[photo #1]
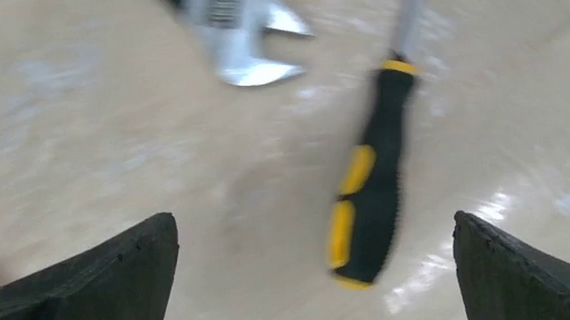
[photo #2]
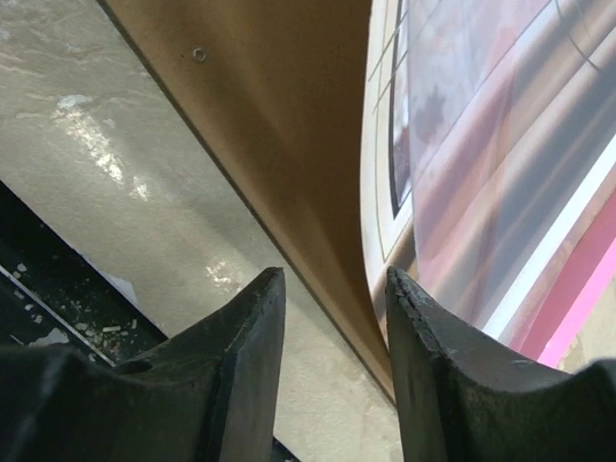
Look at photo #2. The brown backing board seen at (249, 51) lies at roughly 168 mm from the camera.
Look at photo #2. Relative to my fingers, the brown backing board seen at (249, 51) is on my left.
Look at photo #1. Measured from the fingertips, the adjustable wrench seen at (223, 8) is 126 mm away.
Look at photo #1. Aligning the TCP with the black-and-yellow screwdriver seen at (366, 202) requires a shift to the right.
